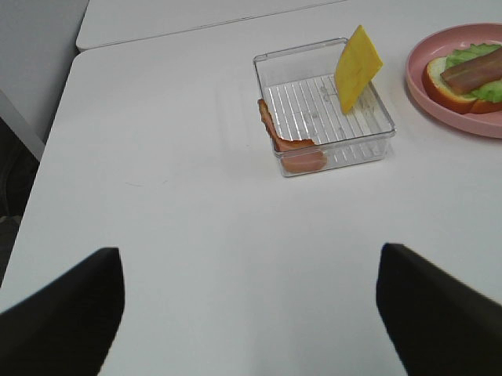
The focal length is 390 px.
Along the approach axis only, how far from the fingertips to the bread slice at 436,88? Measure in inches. Around 14.9 in
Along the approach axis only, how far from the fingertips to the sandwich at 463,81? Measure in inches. Around 14.4 in
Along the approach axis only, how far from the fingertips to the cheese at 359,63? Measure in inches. Around 15.6 in
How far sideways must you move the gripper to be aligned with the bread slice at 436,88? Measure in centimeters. Right 23.5 cm
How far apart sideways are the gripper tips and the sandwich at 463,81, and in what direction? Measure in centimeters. Right 25.8 cm
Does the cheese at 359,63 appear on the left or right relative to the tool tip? Right
